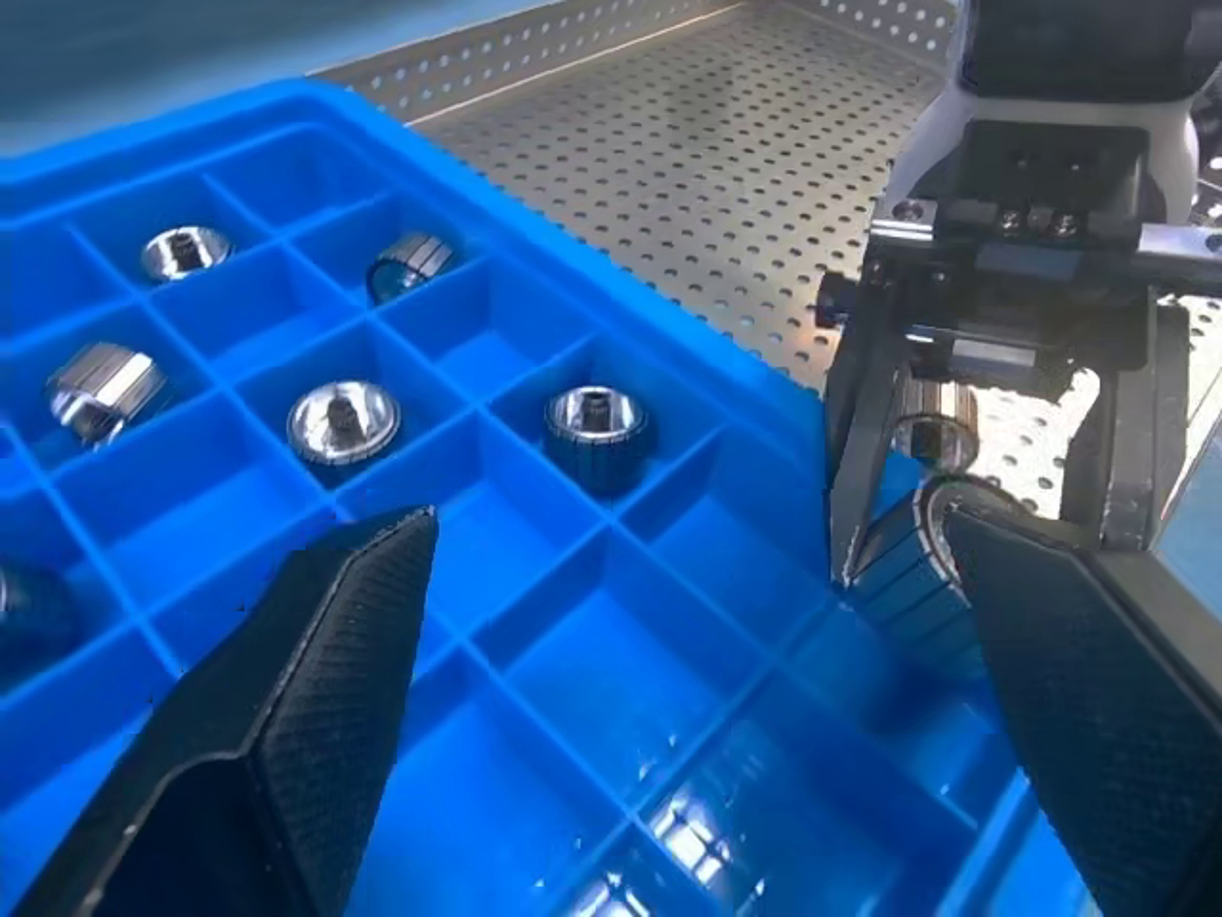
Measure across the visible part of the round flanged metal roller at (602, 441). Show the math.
True size ≈ 3.2 cm
Opposite edges: (545, 441), (648, 441)
Size in the image = 648 - 545 = 103 px
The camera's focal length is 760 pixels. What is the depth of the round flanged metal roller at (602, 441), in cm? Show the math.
Depth = focal length · true size / size in the image = 760 · 3.2 / 103 = 23.6 cm
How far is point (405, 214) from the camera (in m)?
0.288
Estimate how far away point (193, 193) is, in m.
0.279
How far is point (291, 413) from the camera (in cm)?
22.9
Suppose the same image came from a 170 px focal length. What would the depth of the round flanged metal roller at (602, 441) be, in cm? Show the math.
Depth = focal length · true size / size in the image = 170 · 3.2 / 103 = 5.3 cm
